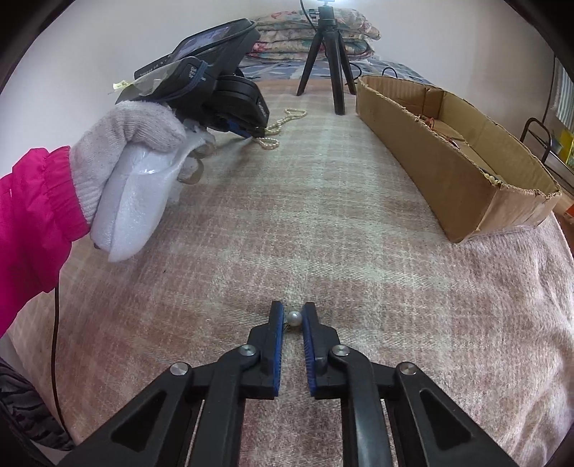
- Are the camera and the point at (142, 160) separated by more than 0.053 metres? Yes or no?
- Yes
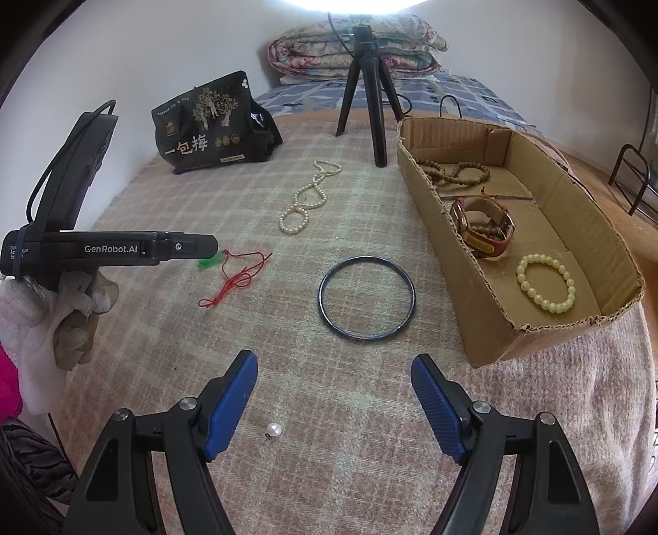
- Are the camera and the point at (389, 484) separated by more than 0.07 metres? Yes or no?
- Yes
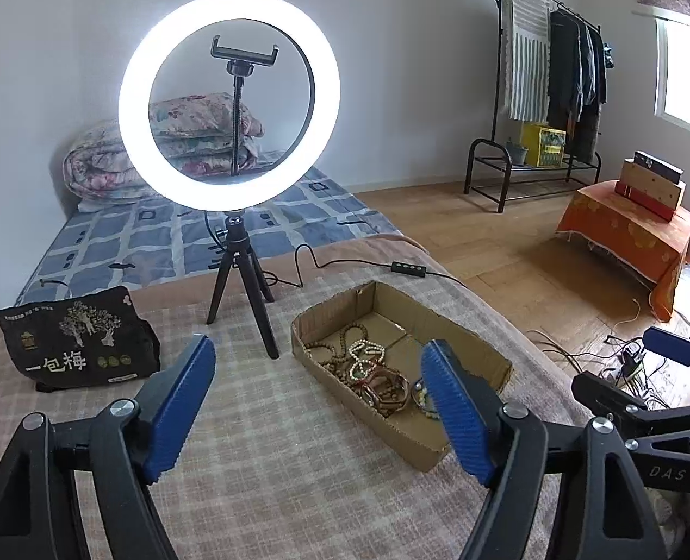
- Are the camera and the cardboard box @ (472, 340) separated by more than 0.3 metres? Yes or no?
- Yes
